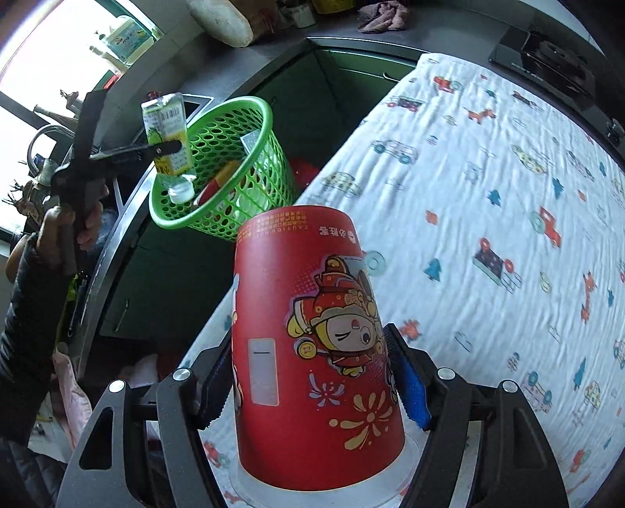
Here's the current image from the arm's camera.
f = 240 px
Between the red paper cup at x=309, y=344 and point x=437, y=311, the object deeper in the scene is point x=437, y=311.
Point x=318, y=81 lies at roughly 54.3 centimetres from the camera.
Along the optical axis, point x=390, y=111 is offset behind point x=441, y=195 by 4.5 centimetres.
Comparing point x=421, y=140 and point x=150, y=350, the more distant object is point x=150, y=350.
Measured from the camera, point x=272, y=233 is 8.8 centimetres away.
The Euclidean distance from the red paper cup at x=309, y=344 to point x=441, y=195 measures 20.1 centimetres.
